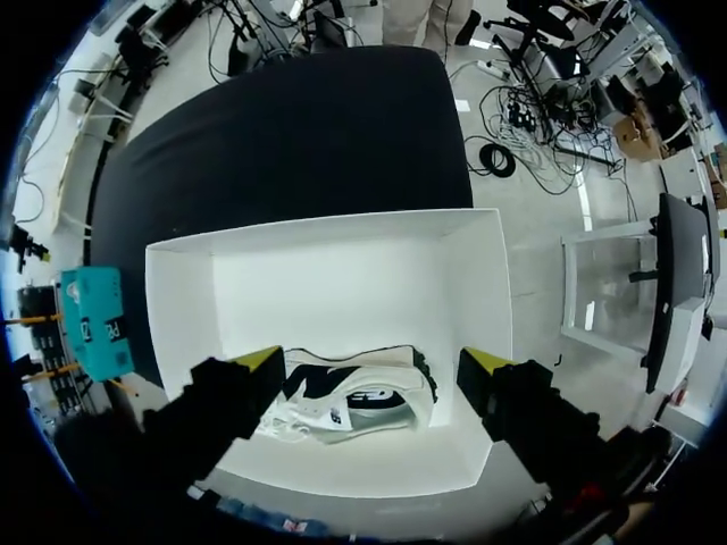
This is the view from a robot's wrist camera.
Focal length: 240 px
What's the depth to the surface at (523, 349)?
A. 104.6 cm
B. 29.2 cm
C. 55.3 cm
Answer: A. 104.6 cm
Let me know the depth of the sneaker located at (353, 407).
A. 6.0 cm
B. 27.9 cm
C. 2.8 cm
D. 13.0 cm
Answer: B. 27.9 cm
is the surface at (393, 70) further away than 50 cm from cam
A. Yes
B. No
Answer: B. No
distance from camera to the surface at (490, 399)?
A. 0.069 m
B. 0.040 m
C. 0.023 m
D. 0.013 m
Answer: A. 0.069 m
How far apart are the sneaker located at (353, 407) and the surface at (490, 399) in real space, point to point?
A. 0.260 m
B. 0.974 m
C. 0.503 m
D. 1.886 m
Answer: A. 0.260 m
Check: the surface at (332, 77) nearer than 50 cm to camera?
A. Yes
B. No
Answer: A. Yes
